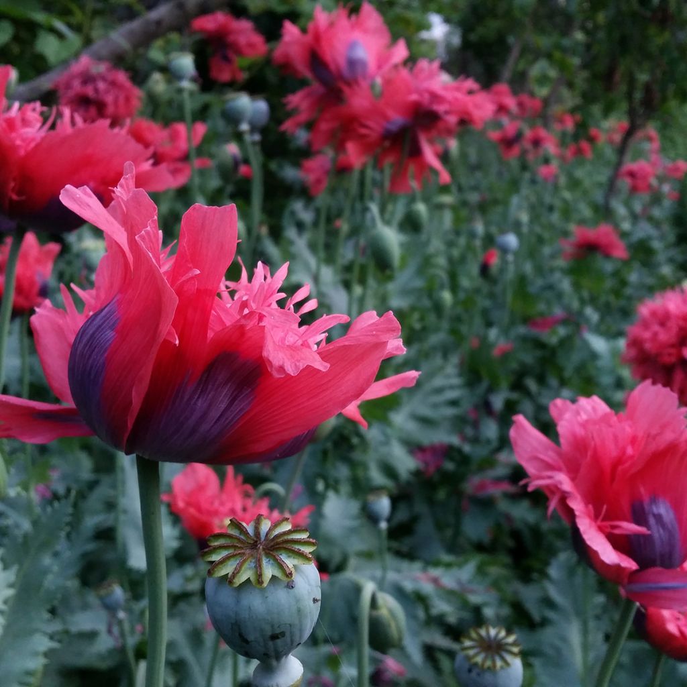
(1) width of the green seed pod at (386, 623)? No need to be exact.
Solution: I'd say 16 millimeters.
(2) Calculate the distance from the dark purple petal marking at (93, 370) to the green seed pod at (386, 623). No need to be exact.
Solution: Around 206 millimeters.
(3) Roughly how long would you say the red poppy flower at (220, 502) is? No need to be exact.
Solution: About 77 millimeters.
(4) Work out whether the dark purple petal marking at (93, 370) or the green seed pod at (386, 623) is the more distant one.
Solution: The green seed pod, by depth.
